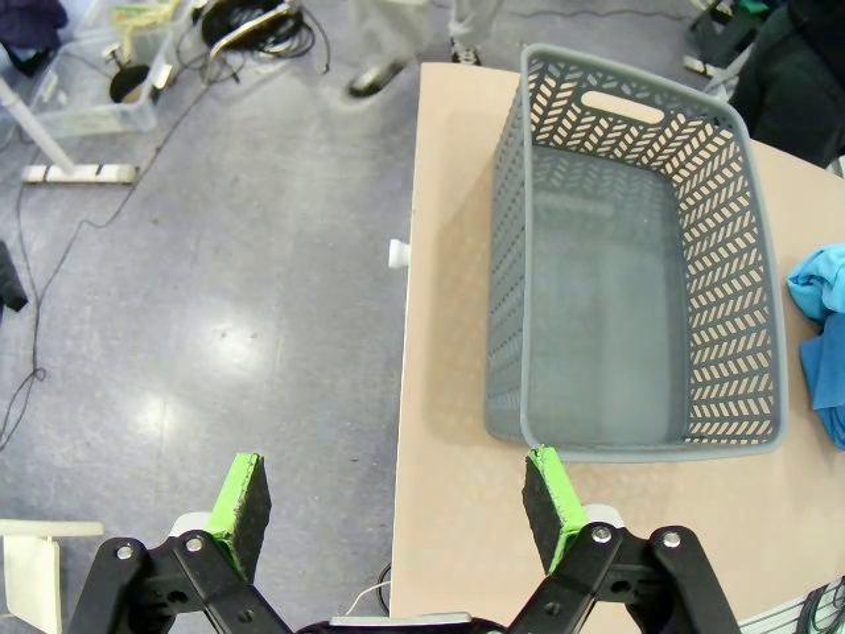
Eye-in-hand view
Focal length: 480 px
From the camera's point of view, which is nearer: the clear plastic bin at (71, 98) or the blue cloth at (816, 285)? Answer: The blue cloth
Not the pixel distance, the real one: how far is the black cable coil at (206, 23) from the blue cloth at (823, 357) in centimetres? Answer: 199.2cm
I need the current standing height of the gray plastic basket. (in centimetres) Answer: 12.1cm
